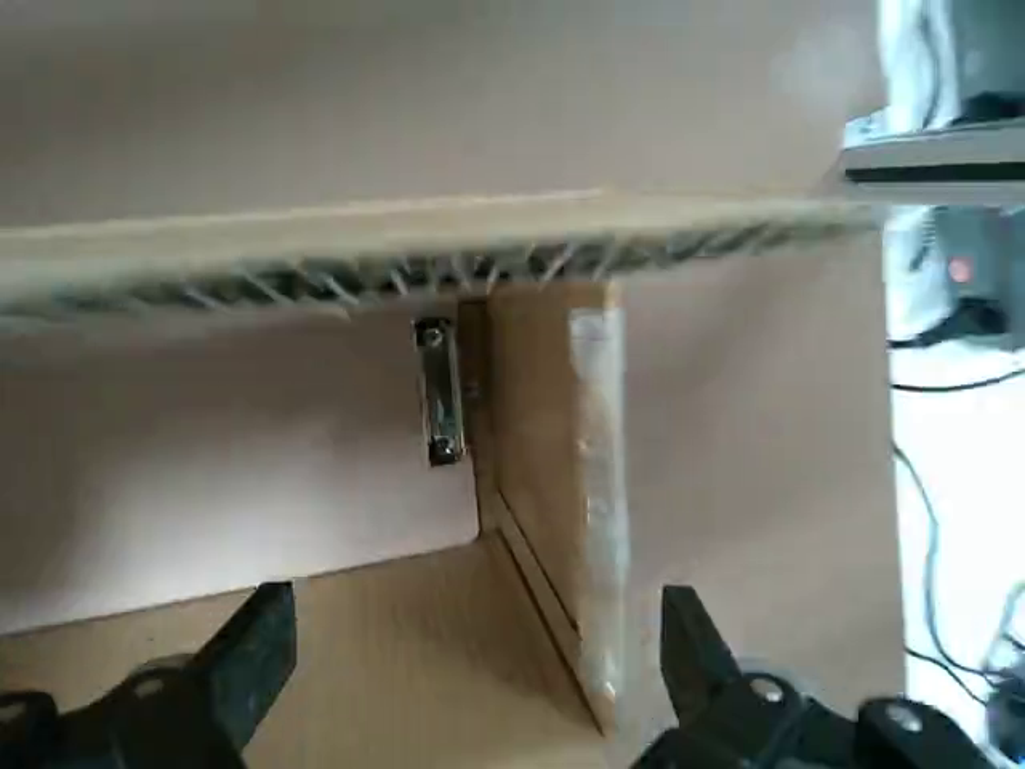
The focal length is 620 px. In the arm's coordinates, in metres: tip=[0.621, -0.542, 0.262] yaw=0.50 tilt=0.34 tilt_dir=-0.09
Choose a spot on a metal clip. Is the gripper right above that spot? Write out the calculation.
Metal clip: pixel (433, 332)
Going straight down, the gripper lands at: (392, 351)
Offset right in the picture ≈ 0.026 m
Offset up in the picture ≈ 0.011 m
Picture right, in the arm's axes = (cos(yaw), sin(yaw)) = (cos(0.50), sin(0.50)) = (0.878, 0.479)
Picture up, in the arm's axes = (-sin(yaw), cos(yaw)) = (-0.479, 0.878)
Move = offset right × picture right + offset up × picture up = 0.026 × (0.878, 0.479) + 0.011 × (-0.479, 0.878) = (0.018, 0.022) m
Goal = tip + move = (0.621, -0.542) + (0.018, 0.022) = (0.639, -0.520) m
Distance to move = √(0.018² + 0.022²) = 0.028 m
Lined up (within 0.02 m)? 0.028 ≥ 0.02, so no
